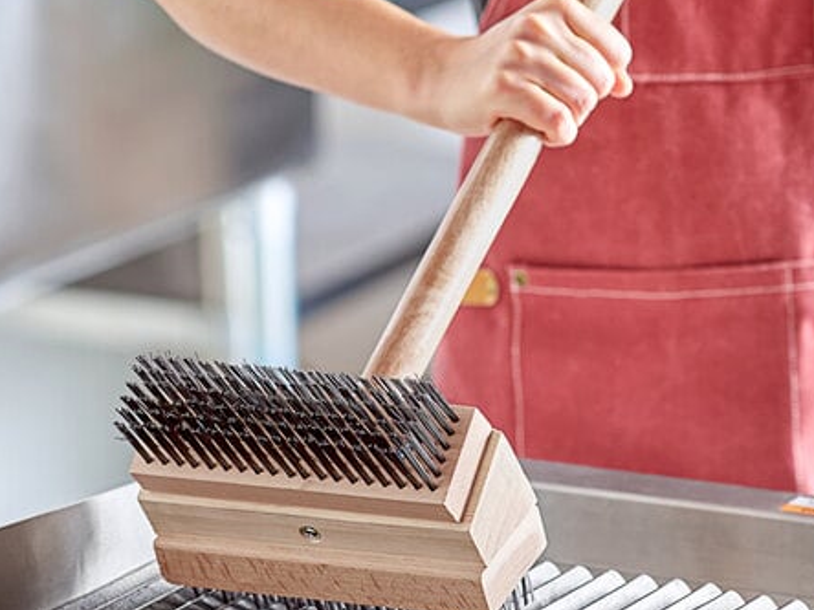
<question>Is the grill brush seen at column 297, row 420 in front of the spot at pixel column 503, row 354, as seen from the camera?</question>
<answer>yes</answer>
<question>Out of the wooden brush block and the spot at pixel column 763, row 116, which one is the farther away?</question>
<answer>spot at pixel column 763, row 116</answer>
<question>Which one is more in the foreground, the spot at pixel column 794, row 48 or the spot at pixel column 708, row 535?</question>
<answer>spot at pixel column 708, row 535</answer>
